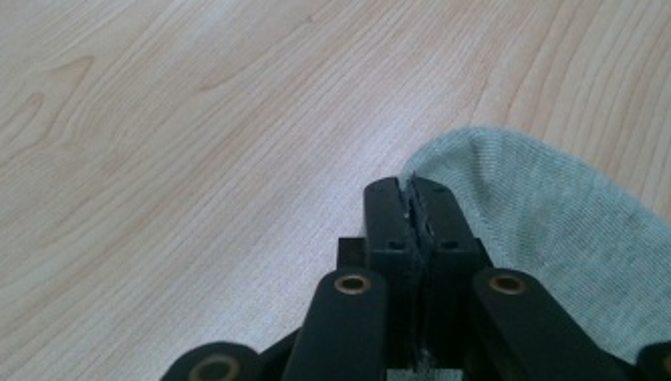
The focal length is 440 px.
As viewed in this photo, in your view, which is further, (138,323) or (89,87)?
(89,87)

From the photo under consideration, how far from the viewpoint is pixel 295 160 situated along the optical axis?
0.17 meters

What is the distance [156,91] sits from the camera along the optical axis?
7.36 inches

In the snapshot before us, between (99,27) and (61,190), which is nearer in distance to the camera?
(61,190)

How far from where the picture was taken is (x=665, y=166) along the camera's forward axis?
6.76 inches

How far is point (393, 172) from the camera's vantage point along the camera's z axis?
0.567ft

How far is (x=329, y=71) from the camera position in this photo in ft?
0.62

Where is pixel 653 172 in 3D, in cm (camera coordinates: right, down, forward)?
(13.0, -0.7, 17.1)

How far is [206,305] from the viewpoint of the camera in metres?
0.16

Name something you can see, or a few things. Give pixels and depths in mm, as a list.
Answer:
- sock [575, 238]: 158 mm

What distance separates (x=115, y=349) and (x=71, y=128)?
0.09m

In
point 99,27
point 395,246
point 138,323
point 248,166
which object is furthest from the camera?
point 99,27

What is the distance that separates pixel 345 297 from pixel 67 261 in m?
0.14

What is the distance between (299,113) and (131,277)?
0.289 feet

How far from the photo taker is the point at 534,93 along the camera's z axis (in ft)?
0.60

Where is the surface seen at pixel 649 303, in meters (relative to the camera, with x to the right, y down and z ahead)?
(0.113, 0.041, 0.150)

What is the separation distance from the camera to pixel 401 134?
178 millimetres

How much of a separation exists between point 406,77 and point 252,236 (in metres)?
0.09
